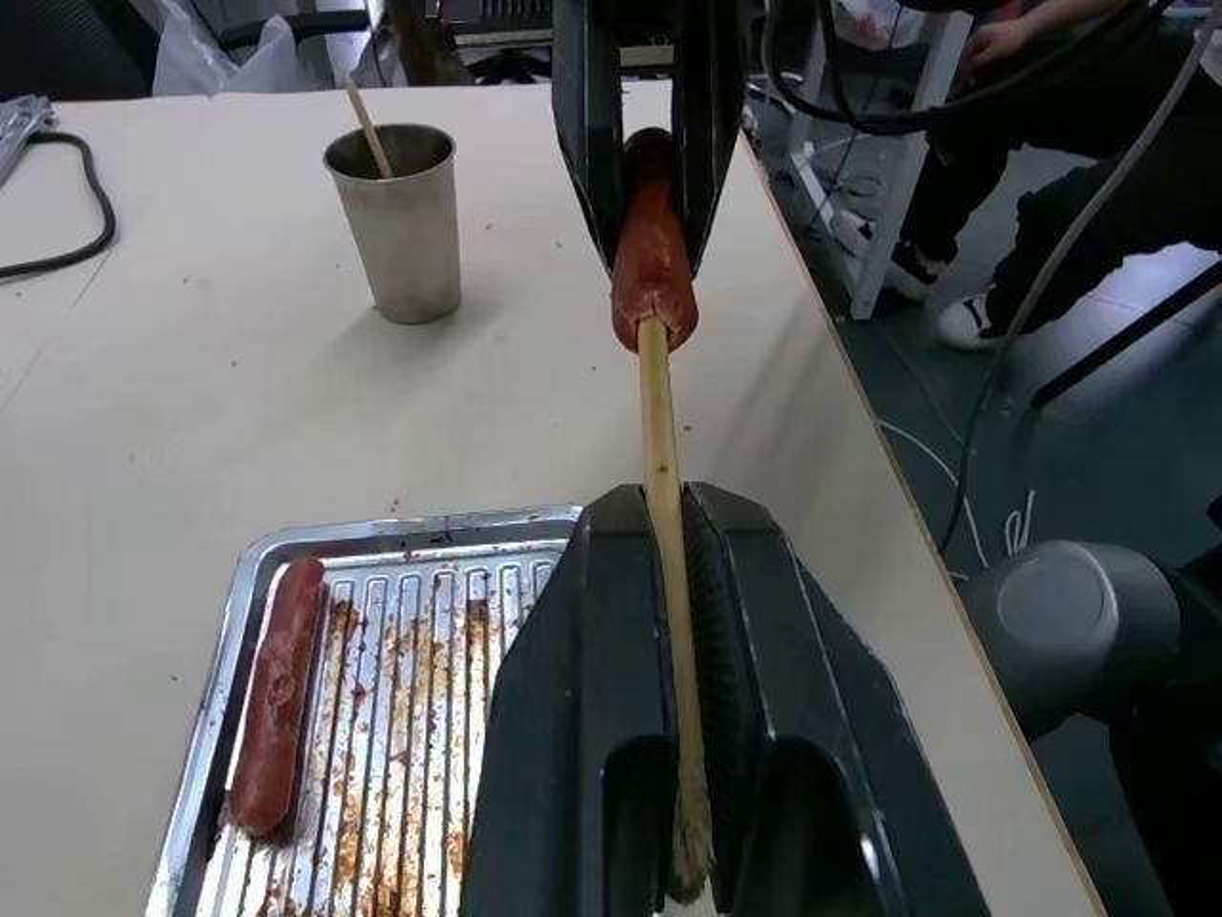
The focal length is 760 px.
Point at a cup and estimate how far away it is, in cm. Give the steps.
Location: (394, 220)
Endpoints: (388, 124), (397, 321)
Apparent span = sqrt((397 - 388)^2 + (321 - 124)^2) = 197 px
Actual span ≈ 10.4 cm
Depth = focal length * actual span / apparent span = 760 * 10.4 / 197 = 40.1 cm
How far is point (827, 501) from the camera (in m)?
0.30
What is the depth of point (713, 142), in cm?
13.6
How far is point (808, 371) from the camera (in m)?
0.36
